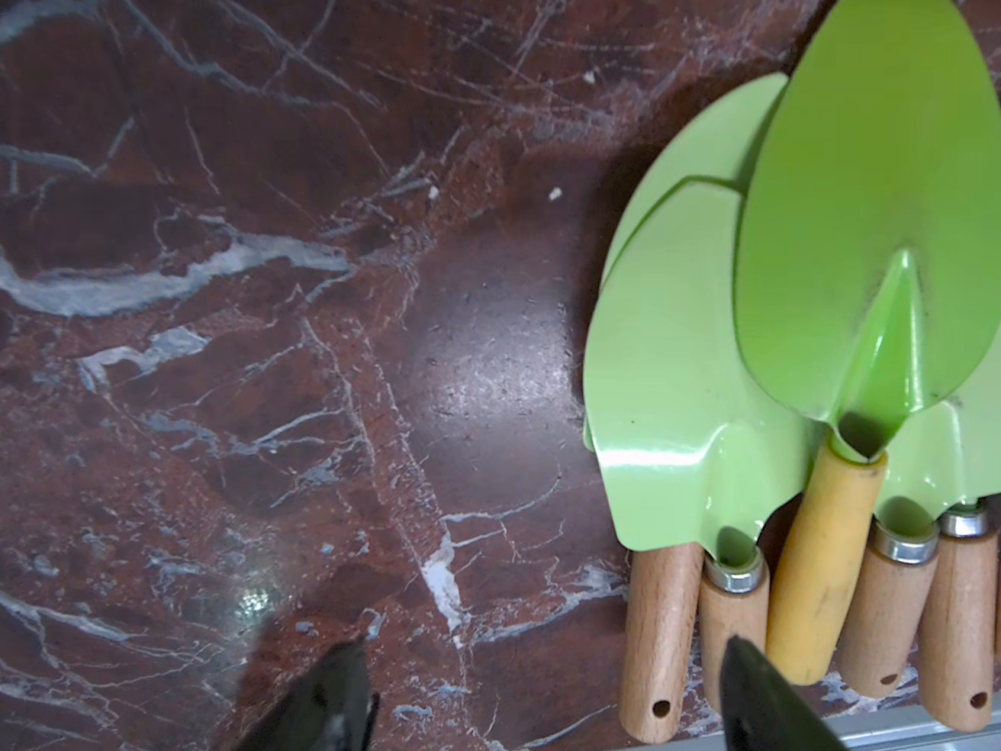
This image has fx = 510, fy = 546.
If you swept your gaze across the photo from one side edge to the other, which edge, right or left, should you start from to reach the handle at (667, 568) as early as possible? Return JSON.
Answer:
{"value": "right"}
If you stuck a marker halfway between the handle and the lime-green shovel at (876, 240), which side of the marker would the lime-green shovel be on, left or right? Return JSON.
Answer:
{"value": "right"}
